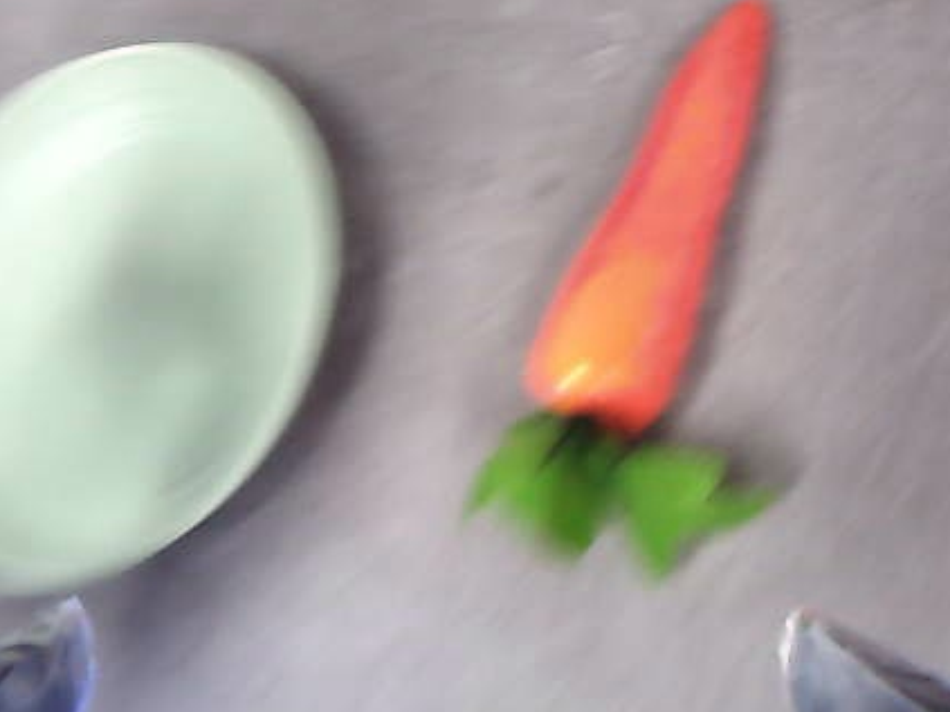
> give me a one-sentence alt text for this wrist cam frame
Blurry view of a toy carrot beside a pale round dish on a grey surface, with gripper tips at the bottom corners.
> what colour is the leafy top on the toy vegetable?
bright green
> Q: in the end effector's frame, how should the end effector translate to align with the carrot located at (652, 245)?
right 6.0 centimetres / up 2.0 centimetres
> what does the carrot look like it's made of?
shiny plastic or similar, with fabric-like leaves
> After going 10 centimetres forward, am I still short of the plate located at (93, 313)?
yes
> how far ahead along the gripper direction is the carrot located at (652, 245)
17.8 centimetres
